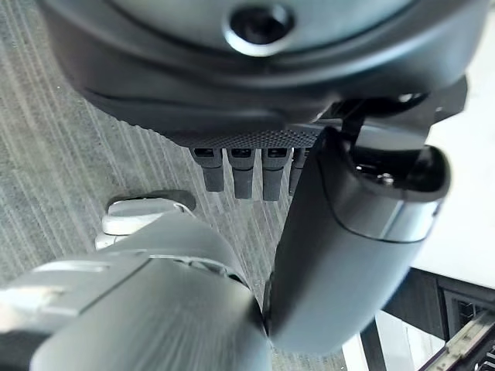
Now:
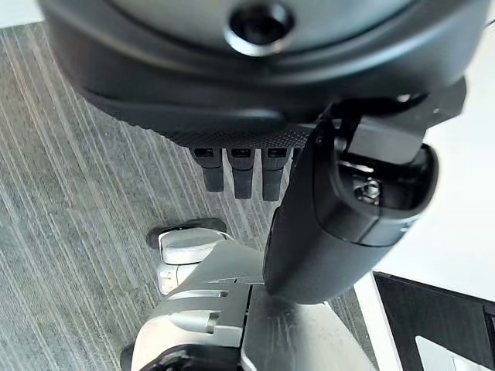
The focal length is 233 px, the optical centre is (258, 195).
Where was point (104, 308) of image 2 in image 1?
hidden
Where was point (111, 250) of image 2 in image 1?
[66, 218]
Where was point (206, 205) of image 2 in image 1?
[174, 175]
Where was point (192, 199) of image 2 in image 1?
[158, 167]
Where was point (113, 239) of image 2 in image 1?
[67, 206]
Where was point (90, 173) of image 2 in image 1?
[40, 131]
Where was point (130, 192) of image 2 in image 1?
[86, 155]
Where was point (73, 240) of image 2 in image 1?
[20, 206]
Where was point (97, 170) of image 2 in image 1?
[48, 128]
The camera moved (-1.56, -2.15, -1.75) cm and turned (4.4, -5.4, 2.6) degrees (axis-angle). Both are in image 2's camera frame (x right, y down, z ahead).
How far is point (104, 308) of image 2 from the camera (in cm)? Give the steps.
Match in image 1: hidden, so can't triangulate
Depth by eye ≈ 52.9 cm
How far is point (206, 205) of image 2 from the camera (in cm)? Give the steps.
Match in image 1: (174, 175)
Lens distortion: small
Without the rotation = (174, 175) rotated by (-4.4, 5.4, -2.6) degrees = (198, 196)
Disparity in y = 196 - 205 = -9 px, too small to triangulate
Depth by eye ≈ 58.5 cm
